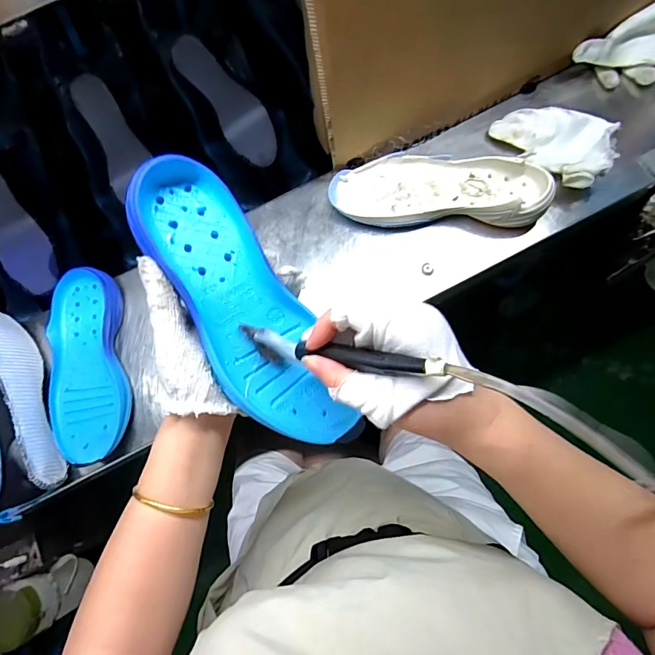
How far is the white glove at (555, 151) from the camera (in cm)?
58.3
